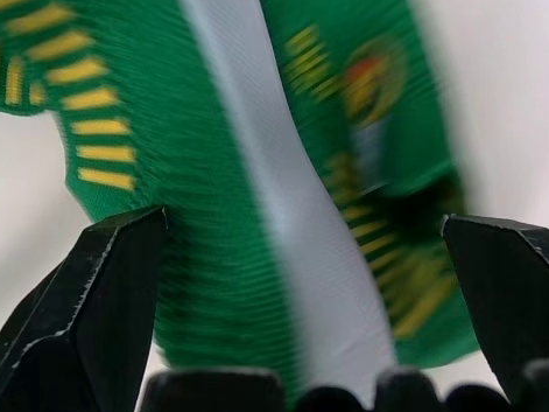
What's the depth to pixel column 259, row 54? (in centimetres) It's about 11.2cm away.
Pixel column 378, row 118 and the shoes at column 225, row 134: which of them is farther from the lens? The more distant is pixel column 378, row 118.
How far does pixel column 125, row 197 lie from the point of view of this shot? (in centimetres) I'd say 10.4cm.
Work out whether pixel column 174, row 21 or pixel column 277, row 32 is the more distant one. Farther: pixel column 277, row 32
Along the viewing direction, how far away is pixel column 164, row 341? (in centimetres) 10.3cm.
What is the depth value of pixel column 180, row 217? (in centimetres) It's roughly 10.3cm from the lens.
